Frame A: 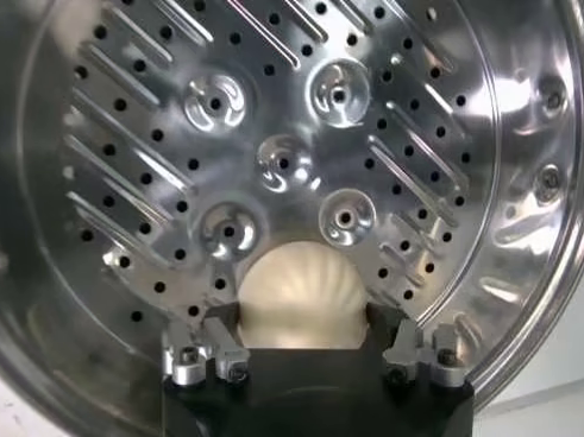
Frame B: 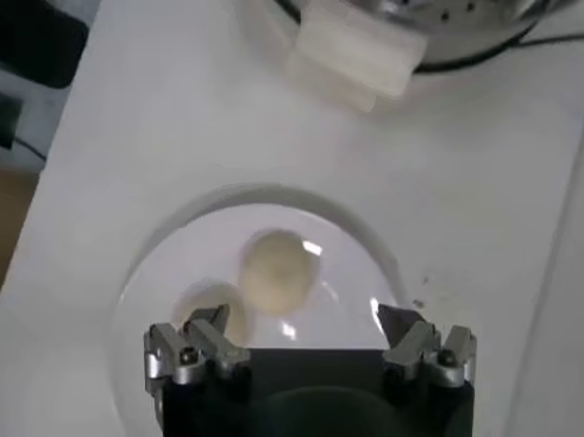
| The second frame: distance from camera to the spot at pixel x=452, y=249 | 17.0 inches |
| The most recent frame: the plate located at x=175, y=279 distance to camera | 15.1 inches |
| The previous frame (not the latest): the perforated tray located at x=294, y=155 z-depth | 8.9 inches |
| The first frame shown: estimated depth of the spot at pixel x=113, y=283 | 8.3 inches |
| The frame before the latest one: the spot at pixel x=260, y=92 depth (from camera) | 8.5 inches |
